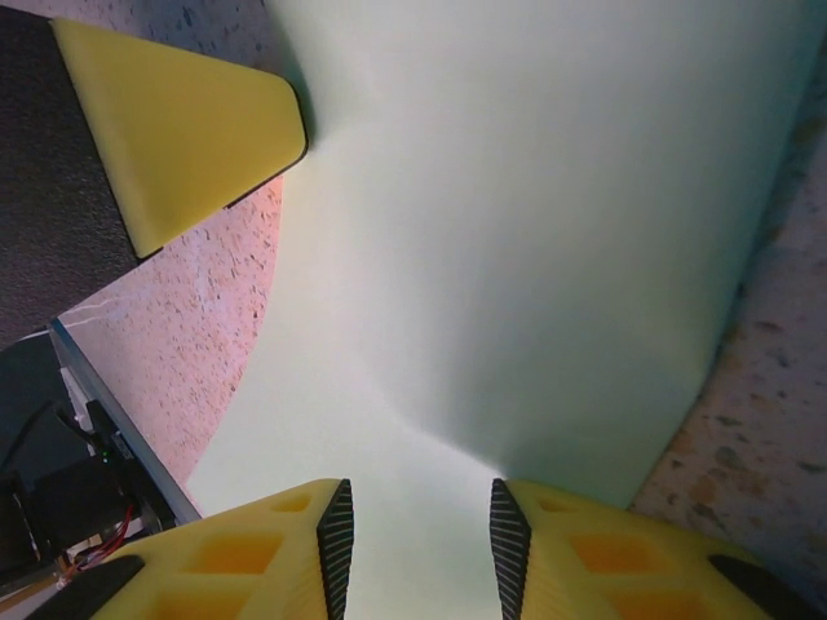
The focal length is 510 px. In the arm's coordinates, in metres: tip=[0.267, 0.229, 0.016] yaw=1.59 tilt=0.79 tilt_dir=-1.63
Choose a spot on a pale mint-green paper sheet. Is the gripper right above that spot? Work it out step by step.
Pale mint-green paper sheet: at (526, 194)
Going straight down, the gripper lands at: (466, 471)
Offset right in the image ≈ 0.010 m
Offset up in the image ≈ 0.056 m
Image right, in the arm's axes = (cos(yaw), sin(yaw)) = (cos(1.59), sin(1.59)) = (-0.019, 1.000)
Image up, in the arm's axes = (-sin(yaw), cos(yaw)) = (-1.000, -0.019)
Move = offset right × image right + offset up × image up = 0.010 × (-0.019, 1.000) + 0.056 × (-1.000, -0.019) = (-0.056, 0.009) m
Target = tip + move = (0.267, 0.229) + (-0.056, 0.009) = (0.211, 0.238) m
Length of the move = √((-0.056)² + 0.009²) = 0.057 m
Lined up (within 0.02 m)? 0.057 ≥ 0.02, so no
